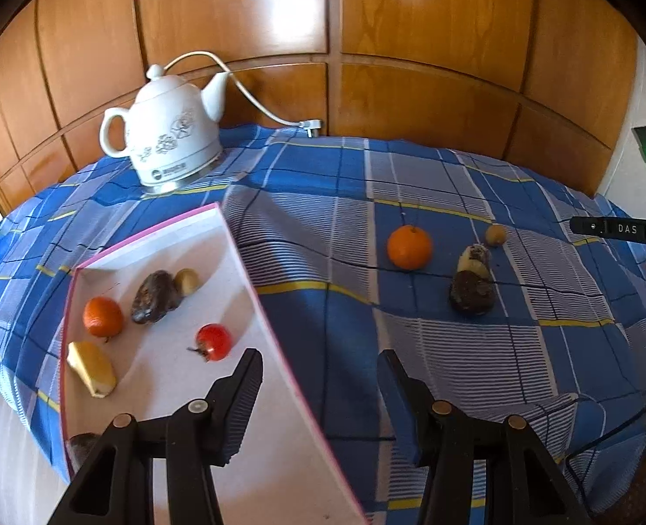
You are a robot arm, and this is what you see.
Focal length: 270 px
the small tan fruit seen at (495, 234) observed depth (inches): 10.4
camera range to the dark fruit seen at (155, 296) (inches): 7.0
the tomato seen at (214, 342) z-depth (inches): 6.3
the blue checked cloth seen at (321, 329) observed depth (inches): 7.1
